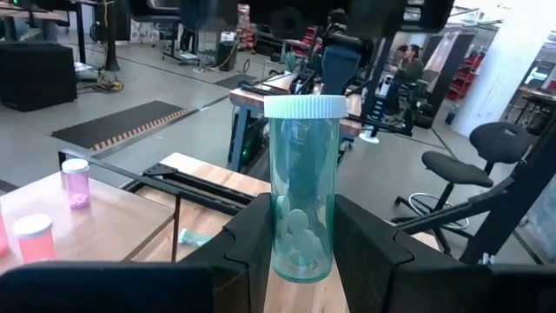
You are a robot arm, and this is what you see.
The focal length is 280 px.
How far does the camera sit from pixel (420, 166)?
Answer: Approximately 346.6 centimetres
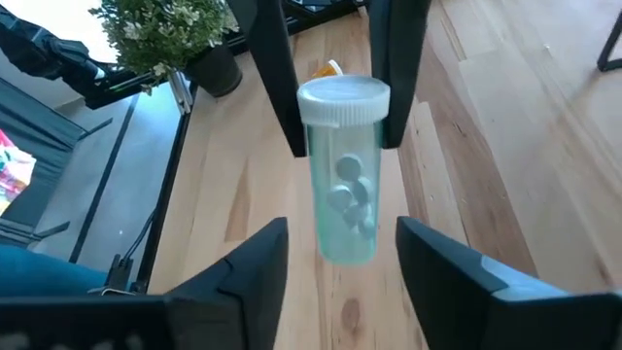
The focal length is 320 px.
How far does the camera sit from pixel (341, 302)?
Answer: Approximately 28.8 centimetres
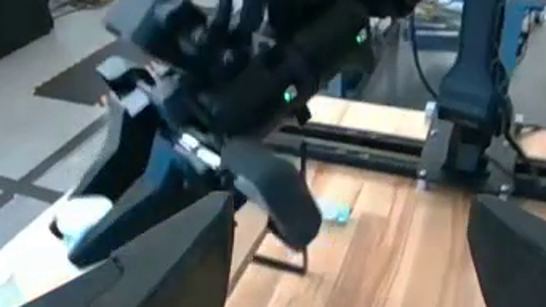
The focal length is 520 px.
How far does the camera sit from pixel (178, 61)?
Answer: Approximately 25.9 centimetres
